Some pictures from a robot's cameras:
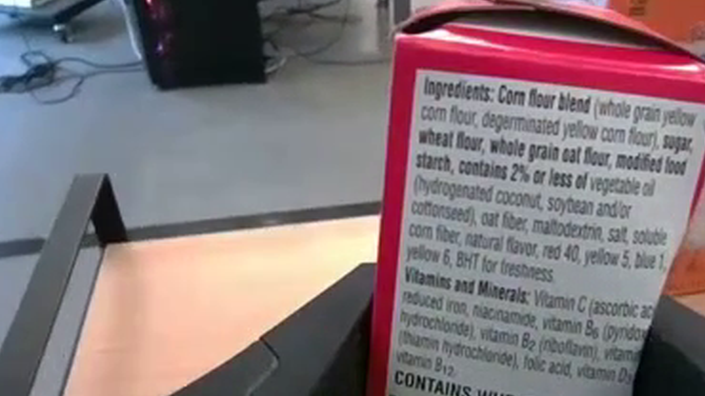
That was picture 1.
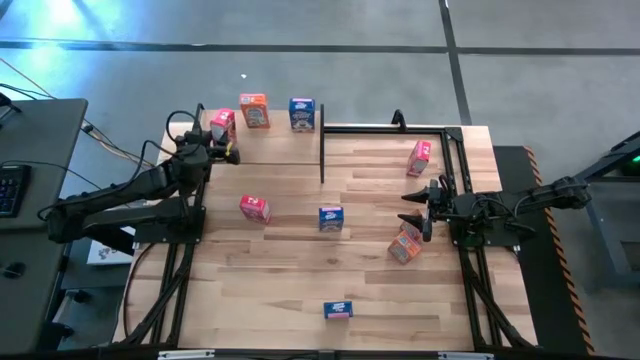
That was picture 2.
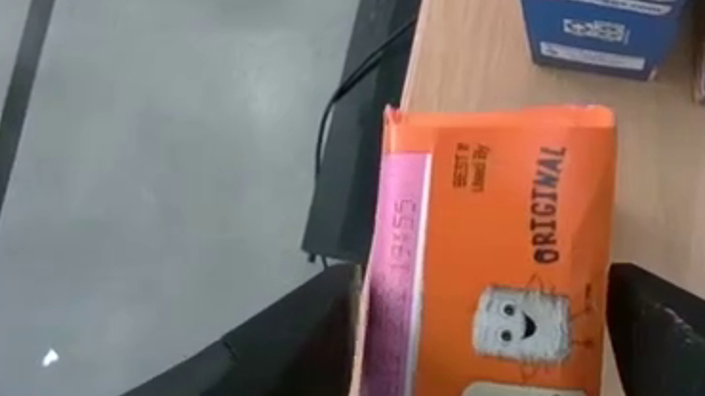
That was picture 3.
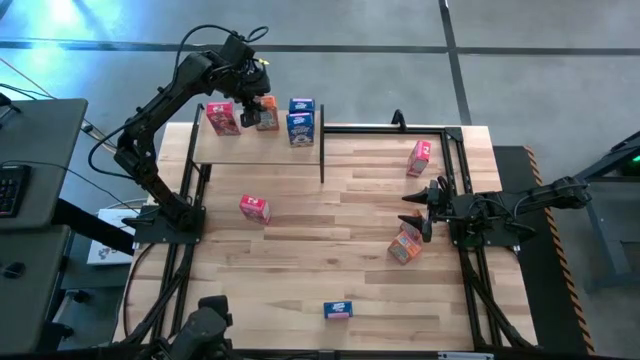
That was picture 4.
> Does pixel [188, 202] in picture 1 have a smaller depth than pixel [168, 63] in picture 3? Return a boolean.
false
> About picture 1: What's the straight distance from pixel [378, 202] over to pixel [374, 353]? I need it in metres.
about 1.92 meters
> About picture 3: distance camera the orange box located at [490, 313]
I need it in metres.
about 0.09 meters
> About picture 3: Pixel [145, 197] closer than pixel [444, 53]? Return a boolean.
false
